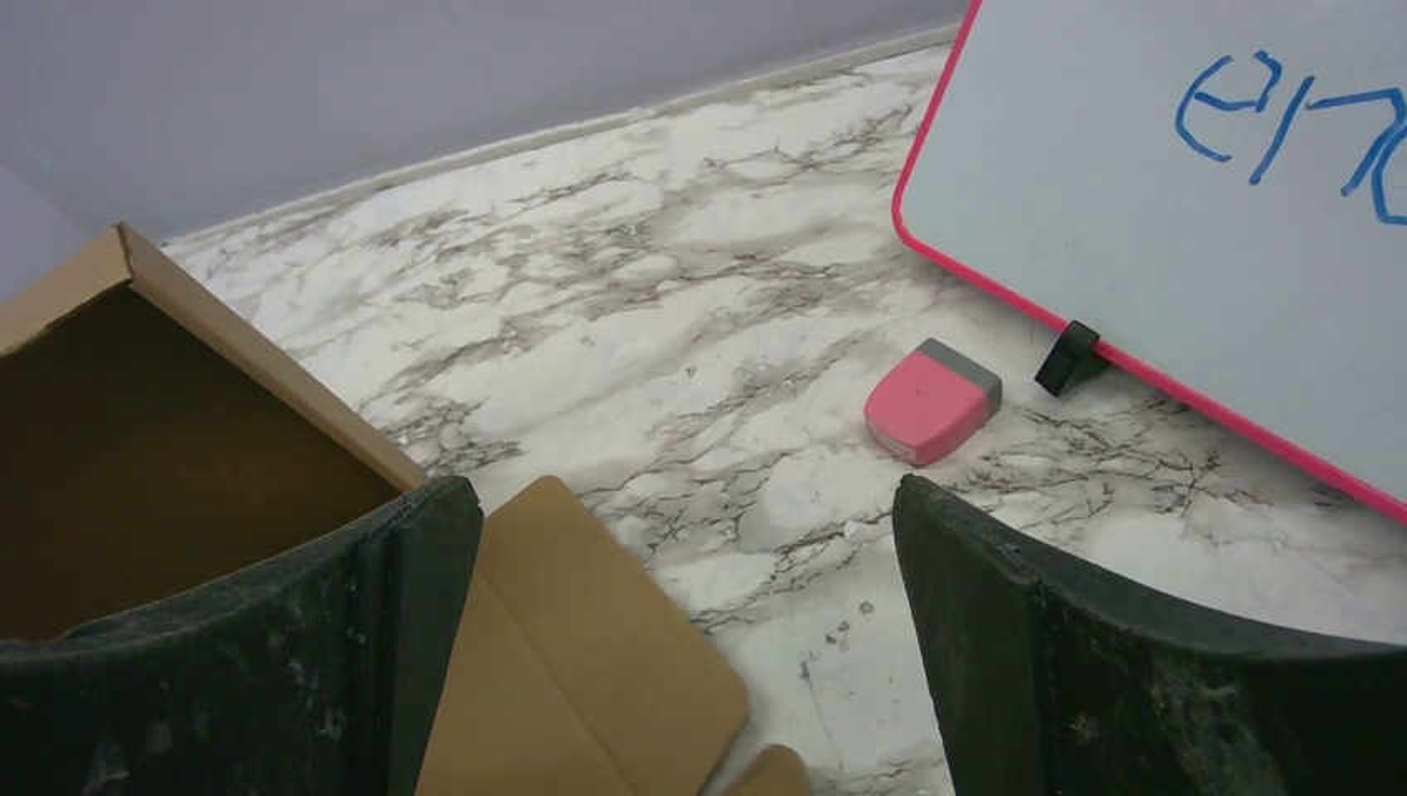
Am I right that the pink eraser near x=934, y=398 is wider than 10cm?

No

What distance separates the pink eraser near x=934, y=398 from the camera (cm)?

31.9cm

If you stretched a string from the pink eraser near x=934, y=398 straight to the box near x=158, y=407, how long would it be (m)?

0.325m

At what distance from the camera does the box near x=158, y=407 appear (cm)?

28.8cm

